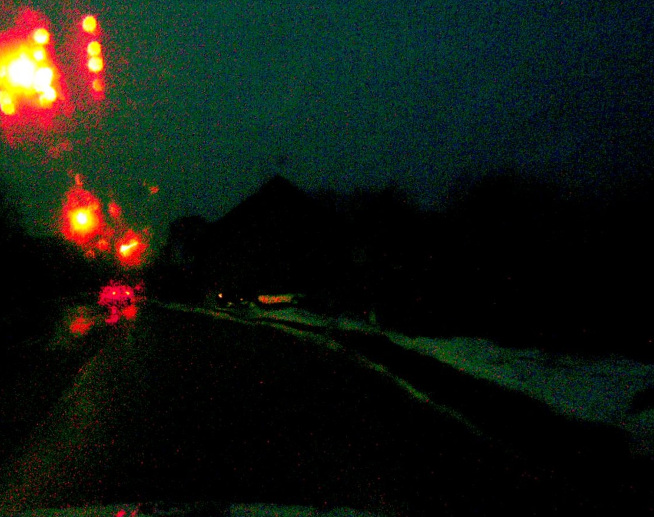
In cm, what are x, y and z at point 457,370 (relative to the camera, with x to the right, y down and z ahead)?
(212, 187, 1044)

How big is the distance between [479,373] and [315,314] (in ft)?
60.6

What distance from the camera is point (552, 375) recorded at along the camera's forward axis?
9.71 metres

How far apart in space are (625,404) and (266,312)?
75.7 feet

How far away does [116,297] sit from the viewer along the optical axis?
45443 millimetres

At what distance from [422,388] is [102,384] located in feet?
15.7

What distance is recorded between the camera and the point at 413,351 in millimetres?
13593

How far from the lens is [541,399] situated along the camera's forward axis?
805cm

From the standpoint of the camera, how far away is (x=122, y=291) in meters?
45.5

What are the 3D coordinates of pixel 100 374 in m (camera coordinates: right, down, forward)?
(-3.93, 2.03, 9.43)

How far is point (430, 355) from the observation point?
40.7 ft

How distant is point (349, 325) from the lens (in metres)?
20.8

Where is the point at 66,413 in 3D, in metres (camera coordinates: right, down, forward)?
(-3.15, 1.88, 6.46)

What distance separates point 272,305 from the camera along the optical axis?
34629mm

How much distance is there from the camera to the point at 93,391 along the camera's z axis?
25.9 ft
